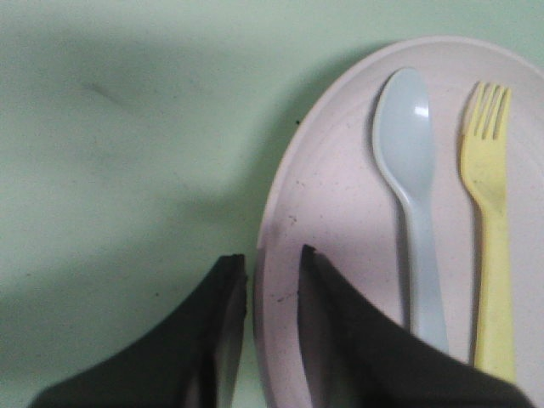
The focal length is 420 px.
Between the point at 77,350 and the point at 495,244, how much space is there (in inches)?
6.76

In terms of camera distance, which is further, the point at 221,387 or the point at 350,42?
the point at 350,42

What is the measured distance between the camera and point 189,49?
0.507 feet

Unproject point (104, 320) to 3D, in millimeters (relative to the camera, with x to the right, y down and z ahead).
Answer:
(-53, 43, 133)

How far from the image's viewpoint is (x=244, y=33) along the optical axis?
164 millimetres

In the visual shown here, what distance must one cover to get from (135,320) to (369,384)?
3.75 inches

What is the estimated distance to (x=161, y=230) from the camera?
5.61 inches

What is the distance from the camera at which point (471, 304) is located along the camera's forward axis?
0.19 m

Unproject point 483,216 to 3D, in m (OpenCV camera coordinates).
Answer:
(0.095, 0.014, 0.189)

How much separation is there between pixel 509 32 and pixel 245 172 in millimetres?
170

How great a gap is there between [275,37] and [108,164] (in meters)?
0.08

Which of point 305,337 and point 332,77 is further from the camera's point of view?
point 332,77

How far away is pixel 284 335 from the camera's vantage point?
5.66 inches

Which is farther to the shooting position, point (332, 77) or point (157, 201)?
point (332, 77)

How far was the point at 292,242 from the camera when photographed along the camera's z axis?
0.15 metres

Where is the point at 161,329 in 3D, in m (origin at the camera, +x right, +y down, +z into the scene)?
(-0.021, 0.027, 0.078)

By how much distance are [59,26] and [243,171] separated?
3.05 inches

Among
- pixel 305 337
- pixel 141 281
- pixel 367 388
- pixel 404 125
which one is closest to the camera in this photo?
pixel 367 388

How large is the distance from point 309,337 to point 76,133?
96mm

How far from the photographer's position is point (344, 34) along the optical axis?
182mm

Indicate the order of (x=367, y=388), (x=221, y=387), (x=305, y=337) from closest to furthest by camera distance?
(x=367, y=388)
(x=221, y=387)
(x=305, y=337)

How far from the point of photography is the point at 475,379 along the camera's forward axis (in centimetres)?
6.1

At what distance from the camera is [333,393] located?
8.2 centimetres
